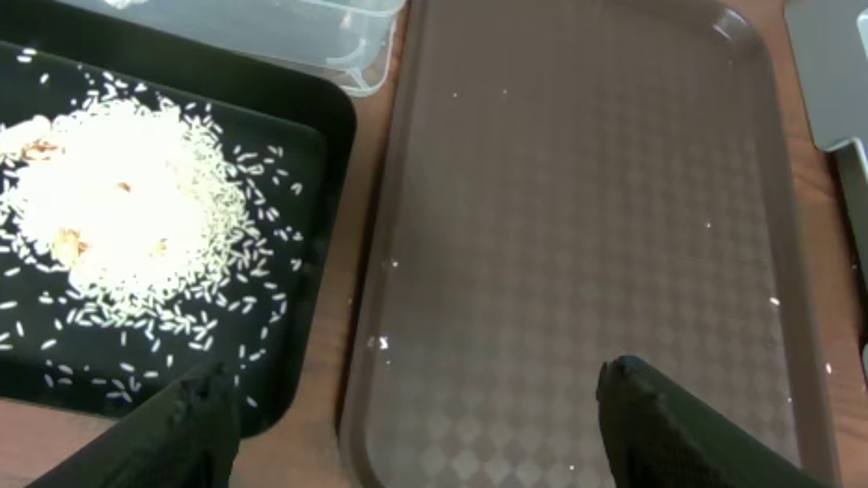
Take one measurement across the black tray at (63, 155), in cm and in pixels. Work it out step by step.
Real span ~ 19.3 cm
Edges: (21, 399), (89, 13)
Span in the image = sqrt((89 - 21)**2 + (399 - 13)**2) = 392 px
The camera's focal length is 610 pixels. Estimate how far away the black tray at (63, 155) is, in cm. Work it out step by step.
Depth = focal length * real span / span in the image = 610 * 19.3 / 392 = 30.0 cm
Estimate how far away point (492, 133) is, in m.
0.401
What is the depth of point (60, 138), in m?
0.321
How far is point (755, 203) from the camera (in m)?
0.441
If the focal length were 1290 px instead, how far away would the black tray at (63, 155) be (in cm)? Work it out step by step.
Depth = focal length * real span / span in the image = 1290 * 19.3 / 392 = 63.5 cm
